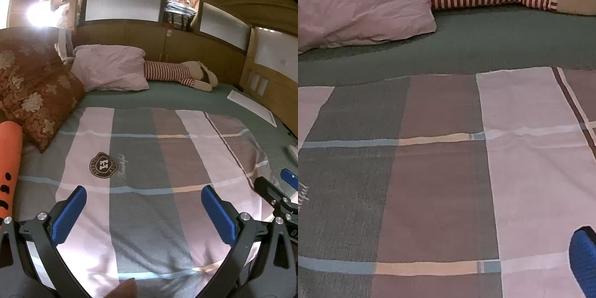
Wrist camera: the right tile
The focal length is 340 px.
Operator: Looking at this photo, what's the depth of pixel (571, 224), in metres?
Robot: 0.338 metres.
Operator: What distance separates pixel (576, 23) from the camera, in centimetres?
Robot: Looks like 83.1 centimetres.
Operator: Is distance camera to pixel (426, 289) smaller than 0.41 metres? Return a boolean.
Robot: true
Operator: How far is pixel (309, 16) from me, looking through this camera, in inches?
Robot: I'd say 31.0 inches.
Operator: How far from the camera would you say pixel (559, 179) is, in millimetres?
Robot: Approximately 391 millimetres.
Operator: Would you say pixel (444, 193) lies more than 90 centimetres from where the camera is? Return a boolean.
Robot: false
